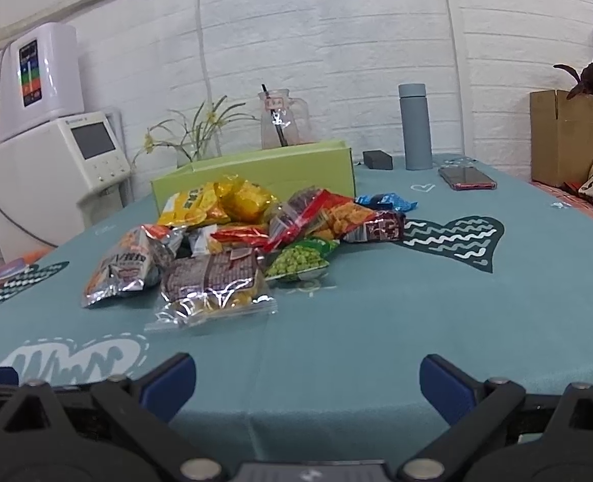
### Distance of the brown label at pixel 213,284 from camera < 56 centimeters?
yes

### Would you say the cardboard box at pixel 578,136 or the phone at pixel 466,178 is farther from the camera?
the cardboard box

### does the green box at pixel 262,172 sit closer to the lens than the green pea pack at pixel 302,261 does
no

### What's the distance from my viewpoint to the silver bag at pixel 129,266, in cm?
33.9 centimeters

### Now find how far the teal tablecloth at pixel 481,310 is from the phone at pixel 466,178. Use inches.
16.8 inches

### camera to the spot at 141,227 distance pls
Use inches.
15.3 inches

